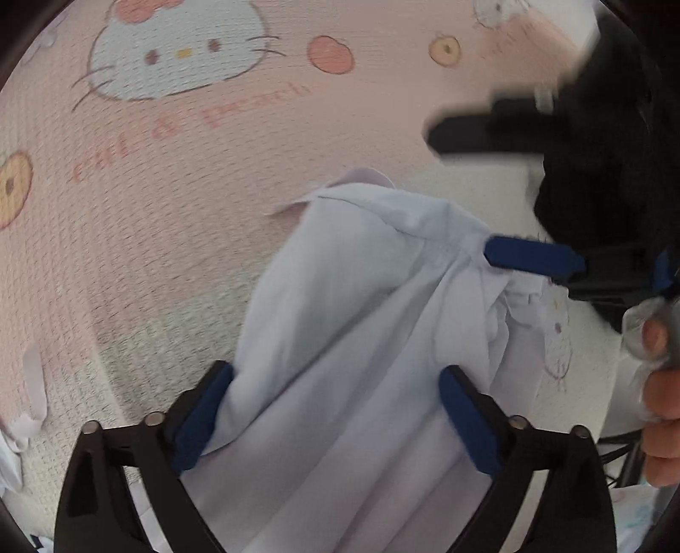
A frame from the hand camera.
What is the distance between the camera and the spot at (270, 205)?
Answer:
Depth: 14.1 cm.
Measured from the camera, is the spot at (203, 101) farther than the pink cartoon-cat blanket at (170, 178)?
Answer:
Yep.
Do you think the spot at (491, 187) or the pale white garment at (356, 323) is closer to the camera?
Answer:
That's the pale white garment at (356, 323).
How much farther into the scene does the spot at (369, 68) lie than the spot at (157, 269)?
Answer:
It's 15.5 cm deeper.
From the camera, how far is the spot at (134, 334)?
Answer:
10.0 cm.
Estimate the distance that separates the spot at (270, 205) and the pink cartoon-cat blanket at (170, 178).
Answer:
It comes to 7.3 cm.
